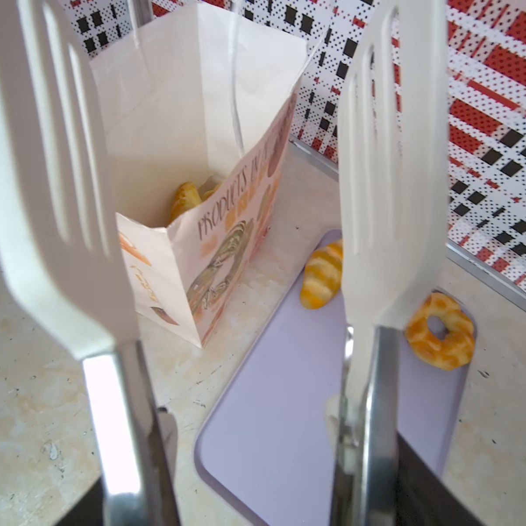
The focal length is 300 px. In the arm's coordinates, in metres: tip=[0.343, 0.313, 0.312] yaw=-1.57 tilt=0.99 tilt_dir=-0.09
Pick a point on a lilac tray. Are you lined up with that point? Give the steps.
Lilac tray: at (281, 410)
Where the gripper would land if it went straight down: (224, 434)
Offset right in the image ≈ 0.069 m
Offset up in the image ≈ 0.025 m
Image right, in the arm's axes = (cos(yaw), sin(yaw)) = (cos(-1.57), sin(-1.57)) = (0.001, -1.000)
Image up, in the arm's axes = (-sin(yaw), cos(yaw)) = (1.000, 0.001)
Move = offset right * image right + offset up * image up = 0.069 * (0.001, -1.000) + 0.025 * (1.000, 0.001) = (0.025, -0.069) m
New position = tip + move = (0.343, 0.313) + (0.025, -0.069) = (0.368, 0.244) m
Distance to move = sqrt(0.025^2 + (-0.069)^2) = 0.073 m
Lined up (within 0.02 m)? 0.073 >= 0.02, so no
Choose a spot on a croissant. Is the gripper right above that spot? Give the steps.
Croissant: at (321, 275)
Where the gripper would land if it went straight down: (224, 434)
Offset right in the image ≈ 0.125 m
Offset up in the image ≈ 0.183 m
Image right, in the arm's axes = (cos(yaw), sin(yaw)) = (cos(-1.57), sin(-1.57)) = (0.001, -1.000)
Image up, in the arm's axes = (-sin(yaw), cos(yaw)) = (1.000, 0.001)
Move = offset right * image right + offset up * image up = 0.125 * (0.001, -1.000) + 0.183 * (1.000, 0.001) = (0.183, -0.125) m
New position = tip + move = (0.343, 0.313) + (0.183, -0.125) = (0.526, 0.188) m
Distance to move = sqrt(0.183^2 + (-0.125)^2) = 0.222 m
Lined up (within 0.02 m)? 0.222 >= 0.02, so no
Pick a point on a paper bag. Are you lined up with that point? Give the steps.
Paper bag: at (194, 114)
Where the gripper would land if it went straight down: (224, 434)
Offset right in the image ≈ -0.058 m
Offset up in the image ≈ 0.306 m
Image right, in the arm's axes = (cos(yaw), sin(yaw)) = (cos(-1.57), sin(-1.57)) = (0.001, -1.000)
Image up, in the arm's axes = (-sin(yaw), cos(yaw)) = (1.000, 0.001)
Move = offset right * image right + offset up * image up = -0.058 * (0.001, -1.000) + 0.306 * (1.000, 0.001) = (0.306, 0.058) m
New position = tip + move = (0.343, 0.313) + (0.306, 0.058) = (0.649, 0.371) m
Distance to move = sqrt(0.306^2 + 0.058^2) = 0.311 m
Lined up (within 0.02 m)? 0.311 >= 0.02, so no
